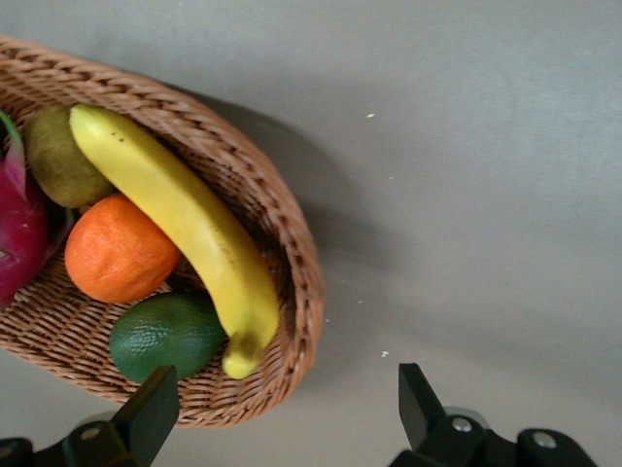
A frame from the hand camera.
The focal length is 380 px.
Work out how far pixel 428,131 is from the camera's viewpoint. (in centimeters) Pixel 428,131 sits about 23.4cm away.
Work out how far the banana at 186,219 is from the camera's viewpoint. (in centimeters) The banana at 186,219 sits about 22.1cm away.
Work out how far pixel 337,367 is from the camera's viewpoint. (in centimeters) Pixel 337,367 sits about 30.9cm away.
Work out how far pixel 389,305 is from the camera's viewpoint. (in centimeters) Pixel 389,305 sits about 27.9cm away.
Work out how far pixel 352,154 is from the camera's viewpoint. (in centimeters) Pixel 352,154 sits about 24.9cm away.
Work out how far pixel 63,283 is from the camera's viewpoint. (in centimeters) Pixel 63,283 sits about 33.3cm away.
